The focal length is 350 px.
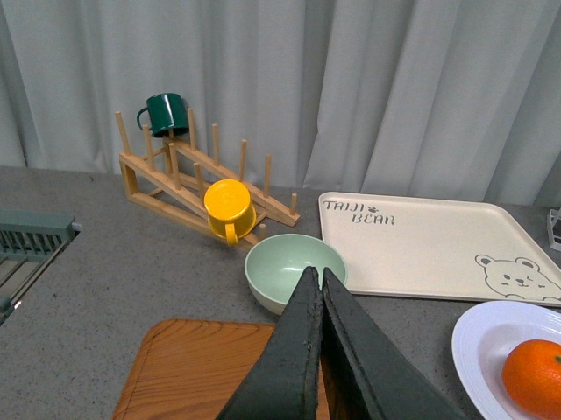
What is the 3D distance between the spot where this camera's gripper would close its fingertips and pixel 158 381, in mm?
343

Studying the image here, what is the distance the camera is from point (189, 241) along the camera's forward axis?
59.0 cm

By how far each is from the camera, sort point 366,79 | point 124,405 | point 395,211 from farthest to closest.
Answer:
point 395,211 > point 366,79 > point 124,405

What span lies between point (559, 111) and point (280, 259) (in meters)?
0.60

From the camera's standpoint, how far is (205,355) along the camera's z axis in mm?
399

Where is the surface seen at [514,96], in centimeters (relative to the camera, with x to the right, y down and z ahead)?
(43.1, -21.9, 63.8)

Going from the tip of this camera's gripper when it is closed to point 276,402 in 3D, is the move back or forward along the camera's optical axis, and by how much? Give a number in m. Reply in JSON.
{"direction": "back", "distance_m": 0.045}

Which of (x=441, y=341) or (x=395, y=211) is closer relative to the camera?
(x=441, y=341)

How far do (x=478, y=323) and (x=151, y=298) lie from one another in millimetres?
430

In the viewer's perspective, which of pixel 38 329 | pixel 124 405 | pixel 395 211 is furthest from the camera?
pixel 395 211

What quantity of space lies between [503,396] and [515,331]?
102mm

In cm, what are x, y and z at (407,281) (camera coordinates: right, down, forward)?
(19.5, 10.2, 53.6)

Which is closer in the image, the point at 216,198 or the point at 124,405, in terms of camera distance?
the point at 124,405

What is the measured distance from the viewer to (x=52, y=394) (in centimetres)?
35.9

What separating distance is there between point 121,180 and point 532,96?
840mm

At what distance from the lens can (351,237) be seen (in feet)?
2.04

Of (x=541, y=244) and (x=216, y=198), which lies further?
(x=541, y=244)

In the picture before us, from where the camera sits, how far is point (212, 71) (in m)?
0.65

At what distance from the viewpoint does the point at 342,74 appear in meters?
0.62

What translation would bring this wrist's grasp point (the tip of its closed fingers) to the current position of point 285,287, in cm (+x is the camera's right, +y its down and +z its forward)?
(-0.3, 8.5, 39.8)

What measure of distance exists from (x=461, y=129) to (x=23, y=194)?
0.86 m

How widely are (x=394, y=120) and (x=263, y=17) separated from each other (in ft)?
0.98

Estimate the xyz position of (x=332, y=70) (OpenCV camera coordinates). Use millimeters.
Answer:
(92, -254, 612)

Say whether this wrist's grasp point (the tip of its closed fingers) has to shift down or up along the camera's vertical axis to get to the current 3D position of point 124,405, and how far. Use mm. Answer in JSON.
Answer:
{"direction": "down", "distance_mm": 173}

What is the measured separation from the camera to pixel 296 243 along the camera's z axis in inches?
20.60

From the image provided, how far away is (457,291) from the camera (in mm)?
524

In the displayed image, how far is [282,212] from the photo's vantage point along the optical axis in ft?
2.09
